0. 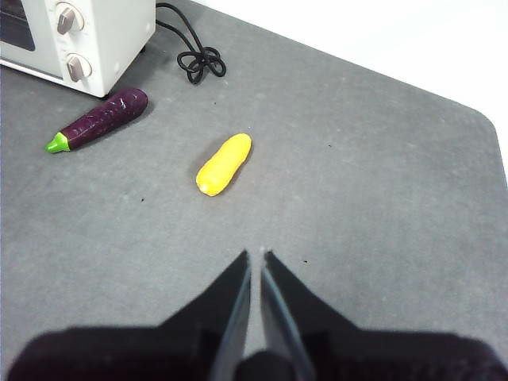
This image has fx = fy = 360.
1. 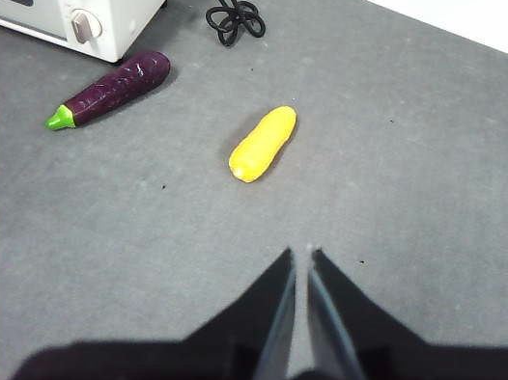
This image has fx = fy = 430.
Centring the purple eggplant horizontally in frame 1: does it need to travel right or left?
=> Right
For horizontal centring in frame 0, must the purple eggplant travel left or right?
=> Right
